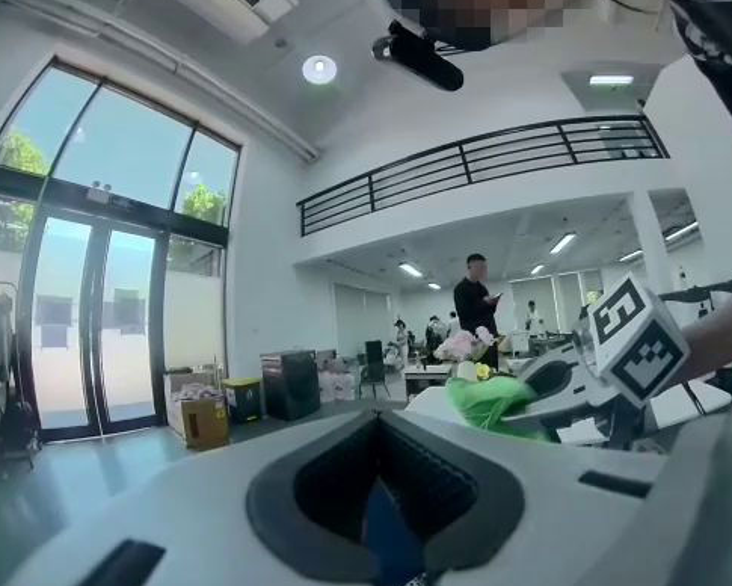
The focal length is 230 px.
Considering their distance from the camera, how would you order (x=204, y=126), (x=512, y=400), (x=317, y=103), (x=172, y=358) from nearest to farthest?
(x=512, y=400)
(x=172, y=358)
(x=204, y=126)
(x=317, y=103)

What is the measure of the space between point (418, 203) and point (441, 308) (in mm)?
4356

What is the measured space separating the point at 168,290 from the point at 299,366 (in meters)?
1.933

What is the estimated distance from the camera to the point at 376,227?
319.4cm

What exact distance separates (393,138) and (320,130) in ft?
5.861

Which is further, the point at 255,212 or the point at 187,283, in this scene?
the point at 255,212

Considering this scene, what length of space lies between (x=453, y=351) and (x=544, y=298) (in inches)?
271.66

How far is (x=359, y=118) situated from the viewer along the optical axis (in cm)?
375.1

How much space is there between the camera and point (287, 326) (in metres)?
3.642

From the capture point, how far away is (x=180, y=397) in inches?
68.87

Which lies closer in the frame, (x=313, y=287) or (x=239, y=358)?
(x=239, y=358)

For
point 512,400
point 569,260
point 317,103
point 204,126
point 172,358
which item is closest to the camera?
point 512,400

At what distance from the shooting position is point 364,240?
128.86 inches

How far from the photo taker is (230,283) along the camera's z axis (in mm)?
2959

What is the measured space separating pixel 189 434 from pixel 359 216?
3.415m

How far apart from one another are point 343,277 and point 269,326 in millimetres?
2306

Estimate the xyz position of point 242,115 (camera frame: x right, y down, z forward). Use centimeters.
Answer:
(-207.4, -298.1, 300.1)

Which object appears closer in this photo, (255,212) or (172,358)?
(172,358)

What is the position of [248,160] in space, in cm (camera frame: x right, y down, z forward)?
(-195.7, -220.6, 326.6)

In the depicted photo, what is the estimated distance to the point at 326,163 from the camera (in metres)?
4.066

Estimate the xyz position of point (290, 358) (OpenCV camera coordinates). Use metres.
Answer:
(-0.932, 0.805, 2.660)

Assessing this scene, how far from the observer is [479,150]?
8.810 feet

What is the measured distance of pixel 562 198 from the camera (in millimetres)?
2053
